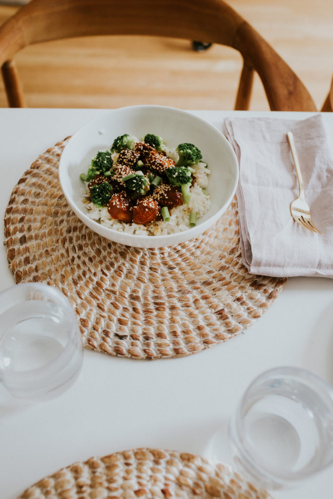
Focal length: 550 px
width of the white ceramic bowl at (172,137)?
Side to side, the width of the white ceramic bowl at (172,137) is about 223 mm.
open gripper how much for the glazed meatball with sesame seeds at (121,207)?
Edge to edge, the glazed meatball with sesame seeds at (121,207) spans 28 mm.
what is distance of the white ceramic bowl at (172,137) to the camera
The white ceramic bowl at (172,137) sits 731 mm from the camera.
